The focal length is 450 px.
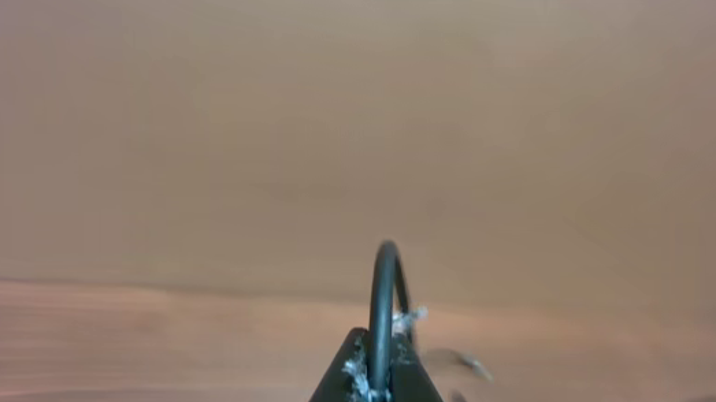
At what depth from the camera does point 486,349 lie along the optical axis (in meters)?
0.68

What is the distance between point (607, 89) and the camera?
544mm

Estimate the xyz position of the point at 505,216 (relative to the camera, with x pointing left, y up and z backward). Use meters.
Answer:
(-0.219, -0.023, -0.645)

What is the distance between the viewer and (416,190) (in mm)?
611

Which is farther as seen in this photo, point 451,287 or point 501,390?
point 451,287

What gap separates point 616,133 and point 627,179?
8.6 centimetres

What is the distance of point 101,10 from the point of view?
18.45 inches

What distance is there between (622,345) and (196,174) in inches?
28.92

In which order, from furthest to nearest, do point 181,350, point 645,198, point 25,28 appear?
point 645,198
point 181,350
point 25,28

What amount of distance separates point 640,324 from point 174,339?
0.79 metres

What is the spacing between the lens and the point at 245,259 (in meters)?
0.66

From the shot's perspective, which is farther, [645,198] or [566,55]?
[645,198]

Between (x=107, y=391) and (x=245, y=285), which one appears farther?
(x=245, y=285)

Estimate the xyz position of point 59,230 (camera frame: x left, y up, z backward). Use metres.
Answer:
(0.395, -0.039, -0.612)

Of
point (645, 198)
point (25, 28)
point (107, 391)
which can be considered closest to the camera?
point (25, 28)

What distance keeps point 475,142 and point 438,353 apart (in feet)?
1.04

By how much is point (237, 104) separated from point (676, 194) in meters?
0.65

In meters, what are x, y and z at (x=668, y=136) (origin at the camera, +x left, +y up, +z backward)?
(-0.431, 0.090, -0.586)

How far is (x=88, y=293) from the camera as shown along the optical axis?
65.1cm

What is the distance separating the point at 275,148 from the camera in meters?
0.56

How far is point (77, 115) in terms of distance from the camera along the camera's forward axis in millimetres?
529

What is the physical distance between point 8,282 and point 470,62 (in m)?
0.69

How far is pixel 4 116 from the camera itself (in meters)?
0.53
